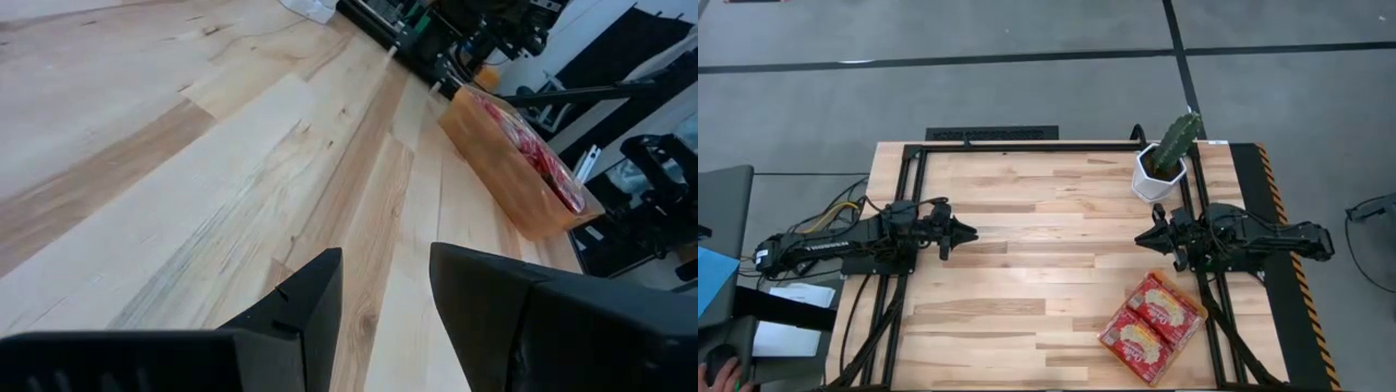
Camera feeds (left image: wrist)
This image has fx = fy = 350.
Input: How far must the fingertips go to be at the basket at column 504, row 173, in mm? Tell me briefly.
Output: Roughly 445mm.
